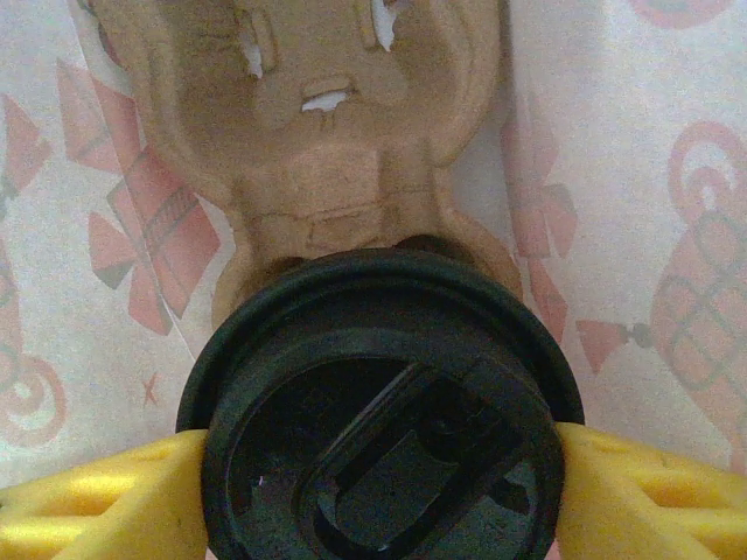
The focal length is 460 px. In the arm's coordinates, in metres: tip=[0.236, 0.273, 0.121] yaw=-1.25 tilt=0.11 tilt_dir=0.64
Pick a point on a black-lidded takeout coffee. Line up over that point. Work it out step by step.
Black-lidded takeout coffee: at (381, 408)
Spot straight below the gripper: (380, 453)
Error right in the image ≈ 0.000 m
Error up in the image ≈ 0.017 m
Image right, in the arm's axes = (cos(yaw), sin(yaw)) = (cos(-1.25), sin(-1.25)) = (0.315, -0.949)
Image up, in the arm's axes = (-sin(yaw), cos(yaw)) = (0.949, 0.315)
Move = error right · image right + error up · image up = 0.000 · (0.315, -0.949) + 0.017 · (0.949, 0.315) = (0.016, 0.005) m
Goal = tip + move = (0.236, 0.273) + (0.016, 0.005) = (0.252, 0.278) m
Length of the move = √(0.016² + 0.005²) = 0.017 m
Lined up already (within 0.02 m)? 0.017 < 0.02, so yes
